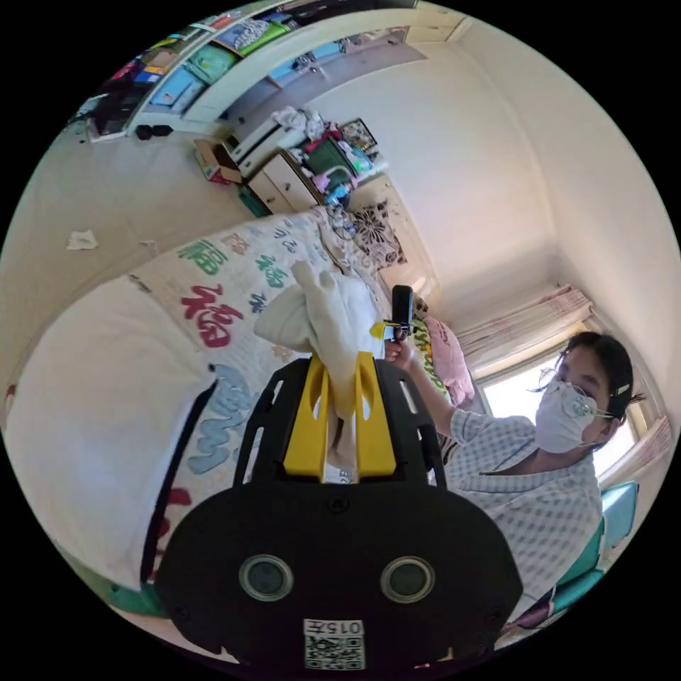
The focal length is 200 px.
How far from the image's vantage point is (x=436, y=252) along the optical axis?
2258mm

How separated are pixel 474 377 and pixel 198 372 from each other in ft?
9.316

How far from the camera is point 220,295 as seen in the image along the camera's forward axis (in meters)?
0.382

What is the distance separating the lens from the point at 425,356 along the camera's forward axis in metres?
1.893

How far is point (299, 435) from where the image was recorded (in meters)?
0.071

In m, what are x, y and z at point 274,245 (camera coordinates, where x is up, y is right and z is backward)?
(0.380, -0.257, -0.666)

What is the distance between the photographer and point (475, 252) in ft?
6.999

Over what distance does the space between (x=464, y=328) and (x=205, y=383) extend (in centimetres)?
305.4

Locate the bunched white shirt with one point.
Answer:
[326,312]

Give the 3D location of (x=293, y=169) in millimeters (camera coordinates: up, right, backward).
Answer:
(1521, -426, -1278)

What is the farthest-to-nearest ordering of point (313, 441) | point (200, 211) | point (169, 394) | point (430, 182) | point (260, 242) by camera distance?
point (430, 182) → point (200, 211) → point (260, 242) → point (169, 394) → point (313, 441)

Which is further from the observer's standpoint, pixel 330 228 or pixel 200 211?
pixel 330 228

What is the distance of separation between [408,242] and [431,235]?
1.101 feet

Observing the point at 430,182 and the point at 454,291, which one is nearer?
the point at 430,182

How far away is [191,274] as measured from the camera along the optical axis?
1.070 ft

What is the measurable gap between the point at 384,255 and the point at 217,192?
172.6 cm

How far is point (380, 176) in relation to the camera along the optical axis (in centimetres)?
172.4

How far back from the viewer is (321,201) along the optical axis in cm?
151.0
